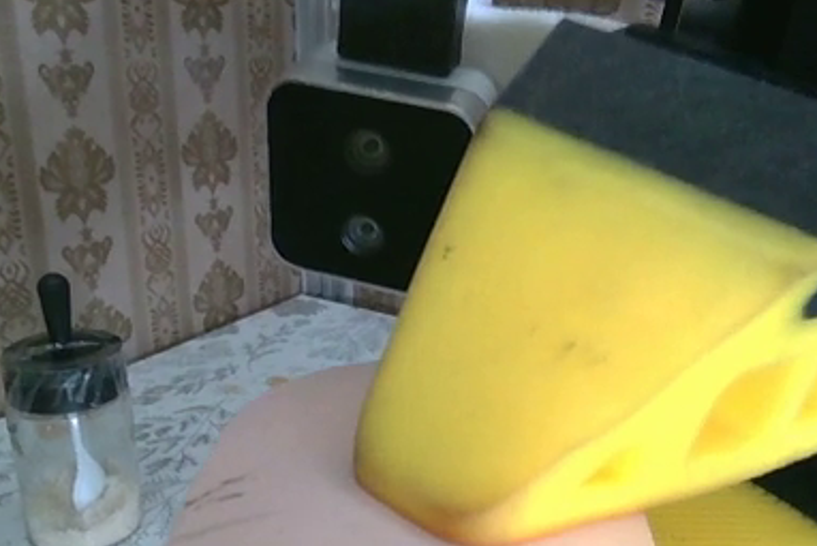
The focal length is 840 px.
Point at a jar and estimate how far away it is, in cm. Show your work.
Location: (71, 416)
Endpoints: (13, 451), (133, 434)
Apparent size = √((133 − 13)² + (451 − 434)²) = 121 px
Actual size ≈ 6.1 cm
Depth = focal length × actual size ÷ apparent size = 840 × 6.1 ÷ 121 = 42.3 cm
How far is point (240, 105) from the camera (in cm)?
77.2
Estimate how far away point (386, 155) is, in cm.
15.0
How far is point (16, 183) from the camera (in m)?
0.596
